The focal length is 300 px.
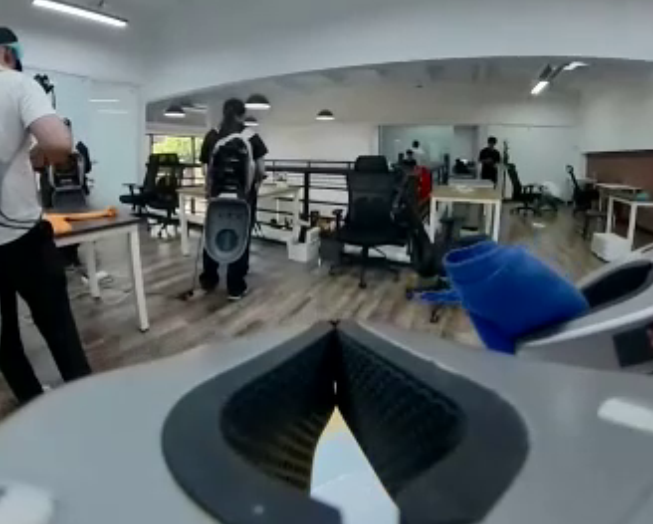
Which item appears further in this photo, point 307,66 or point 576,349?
point 307,66

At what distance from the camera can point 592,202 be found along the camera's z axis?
5.032m

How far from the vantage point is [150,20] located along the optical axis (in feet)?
12.180

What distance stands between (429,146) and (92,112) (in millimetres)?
5863

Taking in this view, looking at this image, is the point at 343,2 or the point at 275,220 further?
the point at 275,220

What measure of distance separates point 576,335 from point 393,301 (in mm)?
2372

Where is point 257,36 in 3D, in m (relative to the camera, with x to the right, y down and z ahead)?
(-0.955, -2.899, 3.161)

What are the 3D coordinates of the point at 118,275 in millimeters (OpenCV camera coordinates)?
(-2006, 230, 2679)

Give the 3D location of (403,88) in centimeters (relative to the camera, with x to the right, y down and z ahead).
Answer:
(129.3, -282.1, 430.3)

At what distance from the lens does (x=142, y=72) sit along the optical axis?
422.0 centimetres

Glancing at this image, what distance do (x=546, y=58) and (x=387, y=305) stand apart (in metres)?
2.747

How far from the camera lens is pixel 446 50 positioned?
2.326 metres

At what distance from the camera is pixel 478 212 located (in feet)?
13.171

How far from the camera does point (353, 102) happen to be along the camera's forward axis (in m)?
4.760

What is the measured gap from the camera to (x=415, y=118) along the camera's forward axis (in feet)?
14.497

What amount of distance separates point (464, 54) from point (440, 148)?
263.2cm

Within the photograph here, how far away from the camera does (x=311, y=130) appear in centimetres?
531.8

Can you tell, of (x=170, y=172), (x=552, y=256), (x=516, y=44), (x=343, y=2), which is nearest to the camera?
(x=516, y=44)

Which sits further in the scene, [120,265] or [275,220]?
[275,220]

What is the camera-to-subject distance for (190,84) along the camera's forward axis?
3924 mm

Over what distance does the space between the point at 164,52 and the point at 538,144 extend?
24.000 feet

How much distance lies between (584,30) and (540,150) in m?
3.647

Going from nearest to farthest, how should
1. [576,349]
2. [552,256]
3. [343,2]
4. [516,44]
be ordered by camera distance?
[576,349] < [516,44] < [343,2] < [552,256]
